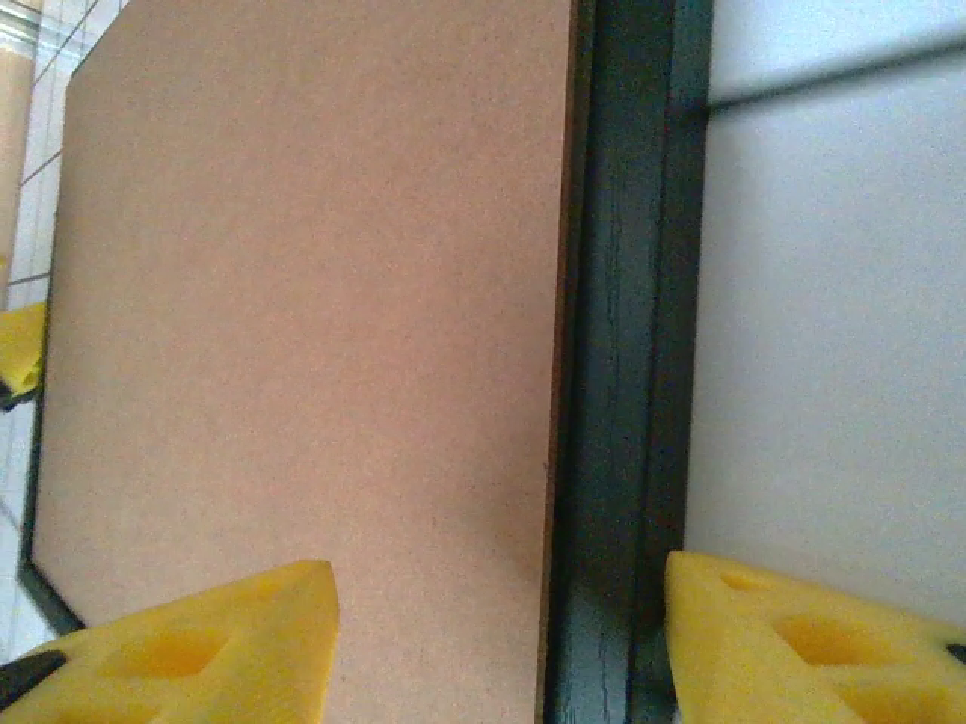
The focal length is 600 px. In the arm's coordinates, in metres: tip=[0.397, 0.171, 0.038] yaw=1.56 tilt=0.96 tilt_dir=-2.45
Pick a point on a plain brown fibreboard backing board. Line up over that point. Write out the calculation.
Plain brown fibreboard backing board: at (299, 362)
Going straight down, the gripper lands at: (558, 576)
Offset right in the image ≈ -0.086 m
Offset up in the image ≈ 0.052 m
Image right, in the arm's axes = (cos(yaw), sin(yaw)) = (cos(1.56), sin(1.56)) = (0.011, 1.000)
Image up, in the arm's axes = (-sin(yaw), cos(yaw)) = (-1.000, 0.011)
Move = offset right × image right + offset up × image up = -0.086 × (0.011, 1.000) + 0.052 × (-1.000, 0.011) = (-0.053, -0.085) m
Target = tip + move = (0.397, 0.171) + (-0.053, -0.085) = (0.344, 0.086) m
Length of the move = √((-0.053)² + (-0.085)²) = 0.100 m
Lined up already (within 0.02 m)? 0.100 ≥ 0.02, so no
